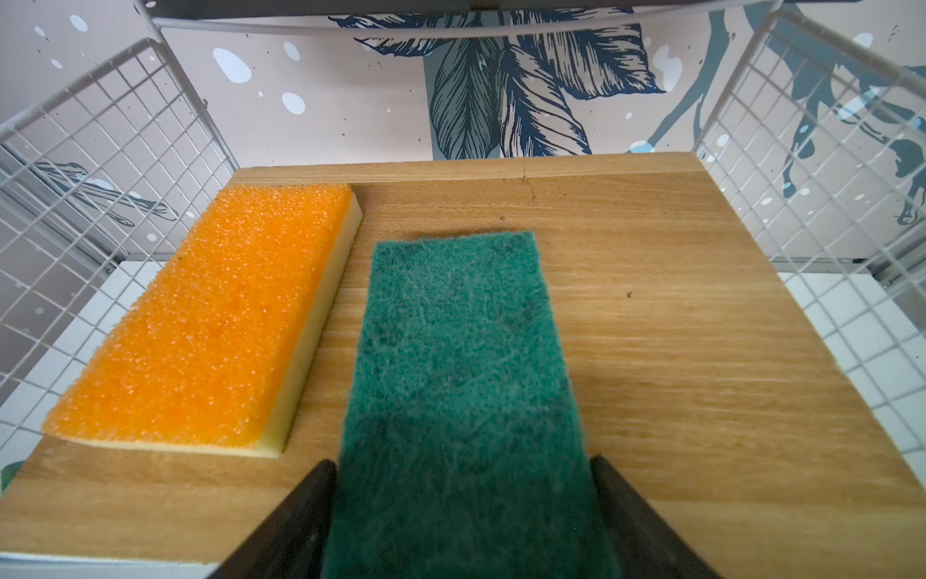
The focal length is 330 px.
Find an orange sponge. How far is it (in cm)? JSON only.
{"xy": [210, 331], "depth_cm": 11.8}
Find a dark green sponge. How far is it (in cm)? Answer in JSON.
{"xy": [461, 351], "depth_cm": 10.7}
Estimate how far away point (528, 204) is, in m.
0.177
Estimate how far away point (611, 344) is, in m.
0.128
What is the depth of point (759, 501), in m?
0.096
